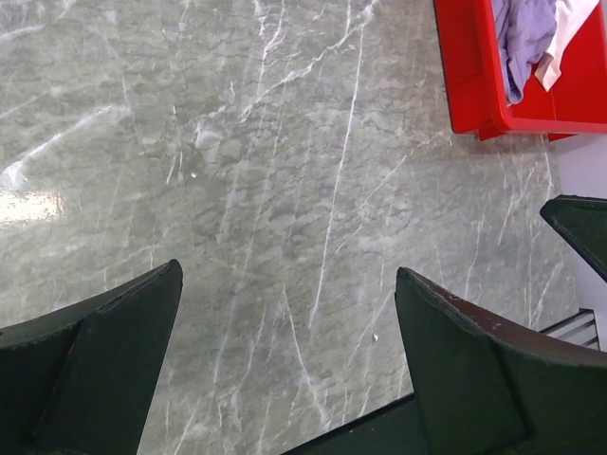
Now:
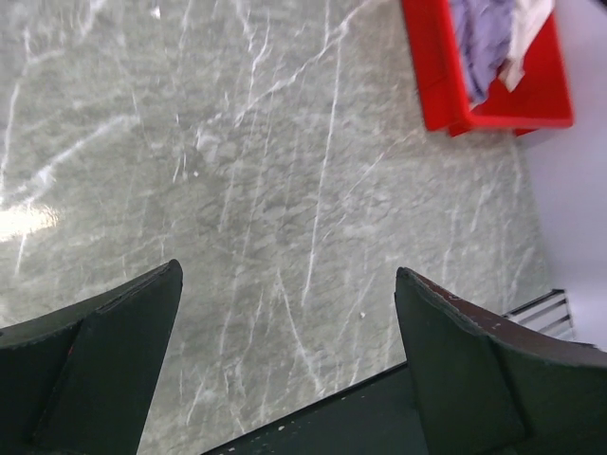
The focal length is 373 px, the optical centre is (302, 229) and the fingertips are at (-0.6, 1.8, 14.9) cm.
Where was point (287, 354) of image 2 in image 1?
[291, 383]
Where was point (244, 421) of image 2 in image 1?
out of view
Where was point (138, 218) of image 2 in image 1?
[124, 225]
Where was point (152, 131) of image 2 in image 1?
[144, 124]
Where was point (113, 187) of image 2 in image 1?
[95, 188]
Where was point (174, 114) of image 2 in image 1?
[170, 105]
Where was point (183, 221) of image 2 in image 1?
[177, 229]
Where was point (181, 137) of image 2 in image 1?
[178, 133]
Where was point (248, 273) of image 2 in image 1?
[250, 289]
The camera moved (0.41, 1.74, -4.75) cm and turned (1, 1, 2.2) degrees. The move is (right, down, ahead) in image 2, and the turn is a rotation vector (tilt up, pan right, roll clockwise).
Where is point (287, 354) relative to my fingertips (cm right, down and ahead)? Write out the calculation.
Same point in image 1: (291, 383)
Lens distortion: small
Corrected for the turn = (291, 383) rotated by (-1, -1, -2.2) degrees = (290, 391)
Shift in y = 391 − 354 = 37 px
Pixels from centre = 391 − 229 = 162 px
Depth = (focal length × move down − pixels from centre × move ahead) / shift = (373 × 1.74 − 162 × (-4.75)) / 37 = (649.02 − (-769.5)) / 37 = 1418.52 / 37 = 38.3 cm
Right of the camera = (x − centre x) × depth / focal length = (287 − 302) × 38.3 / 373 = -1.5 cm
Down from the camera = (y − centre y) × depth / focal length = (354 − 229) × 38.3 / 373 = 12.8 cm
Offset = (right, down, depth) − fingertips = (-1.5, 12.8, 38.3) − (-0.6, 1.8, 14.9) = (-0.9, 11.0, 23.4) cm
Would the fingertips close on that exact spot? no
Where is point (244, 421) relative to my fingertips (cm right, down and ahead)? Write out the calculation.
Same point in image 1: out of view, so can't triangulate
Depth by eye ≈ 35.4 cm
Right of the camera ≈ -5.6 cm
Down from the camera ≈ 18.4 cm
Offset = (right, down, depth) − fingertips = (-5.6, 18.4, 35.4) − (-0.6, 1.8, 14.9) = (-5.0, 16.6, 20.5) cm
Would the fingertips close on that exact spot? no
